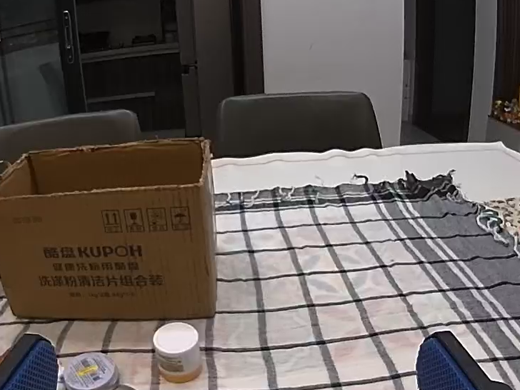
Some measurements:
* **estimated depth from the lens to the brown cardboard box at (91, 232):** 39.1 cm
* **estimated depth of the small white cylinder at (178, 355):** 35.3 cm
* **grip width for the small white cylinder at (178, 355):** 4.0 cm
